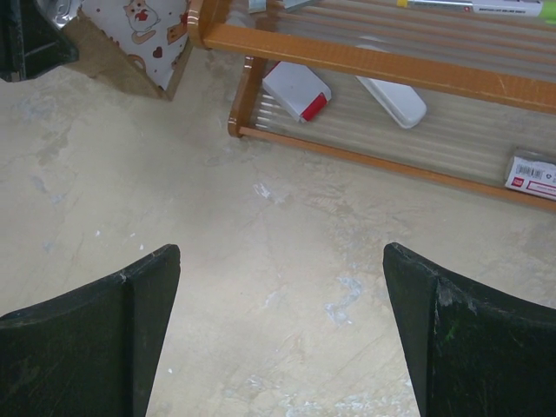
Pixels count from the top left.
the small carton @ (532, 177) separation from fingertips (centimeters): 34.2
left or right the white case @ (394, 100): right
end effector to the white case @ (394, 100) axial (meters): 0.245
